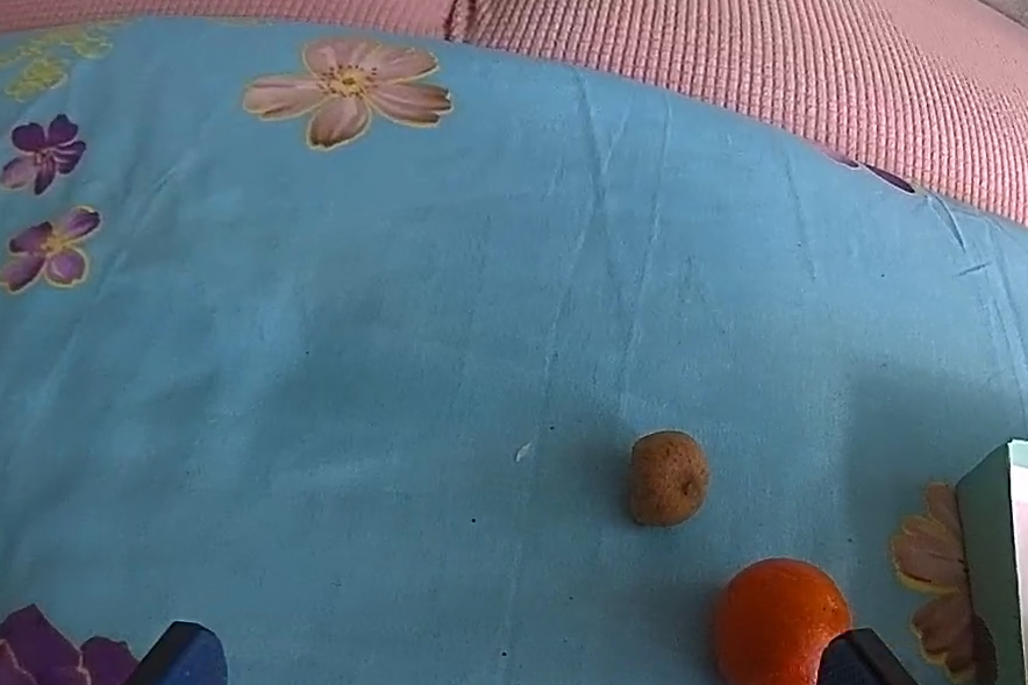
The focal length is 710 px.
**Question:** Poking the mandarin at [777, 629] so it moves toward the image's vertical centre line: right or left side?
A) right B) left
**Answer:** A

**Question:** Would it be wrong to say the mandarin at [777, 629] is in the left half of the picture?
A) no B) yes
**Answer:** B

